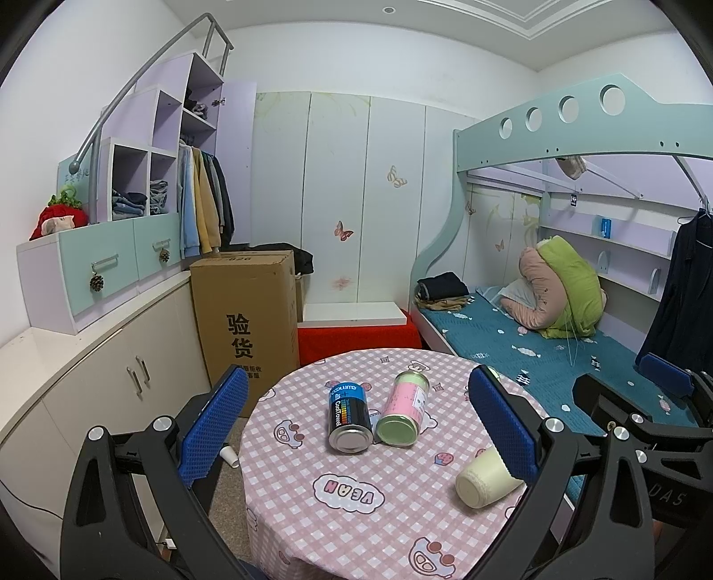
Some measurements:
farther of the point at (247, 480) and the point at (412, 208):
The point at (412, 208)
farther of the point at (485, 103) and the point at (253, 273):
The point at (485, 103)
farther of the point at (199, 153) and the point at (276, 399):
The point at (199, 153)
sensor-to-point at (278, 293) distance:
114cm
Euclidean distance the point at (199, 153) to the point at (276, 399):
131cm
